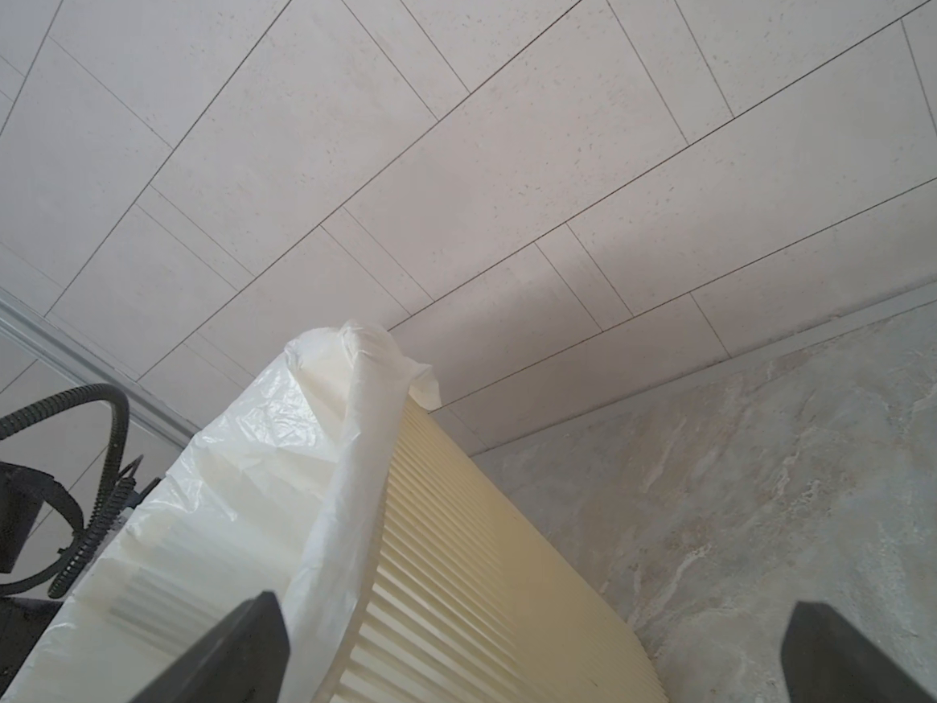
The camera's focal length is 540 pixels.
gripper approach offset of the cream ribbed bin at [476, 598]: 9.5 cm
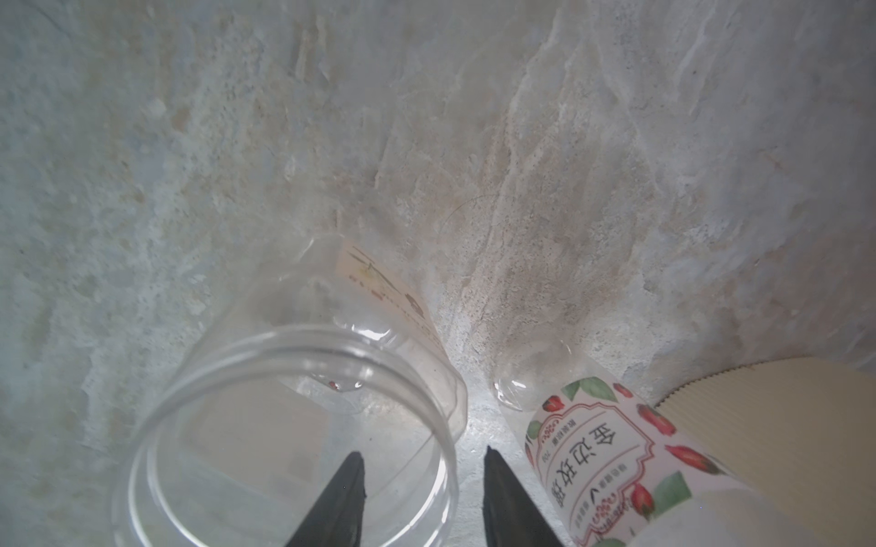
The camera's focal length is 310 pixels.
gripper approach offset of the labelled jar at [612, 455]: 1.7 cm
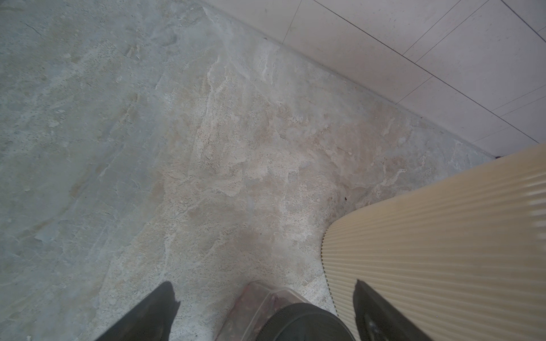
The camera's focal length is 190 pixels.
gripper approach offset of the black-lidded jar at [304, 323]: 0.9 cm
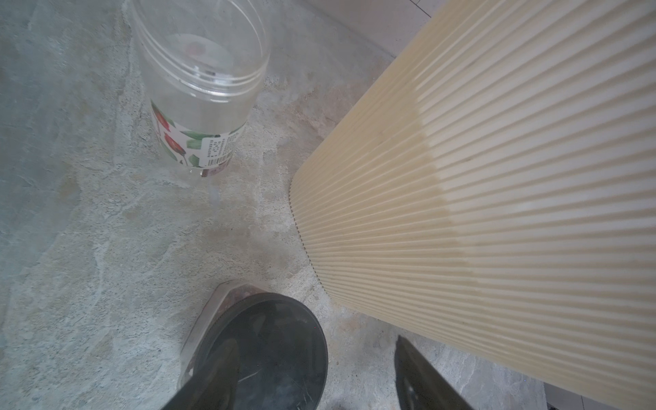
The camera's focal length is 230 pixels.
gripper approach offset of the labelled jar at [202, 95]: 6.8 cm
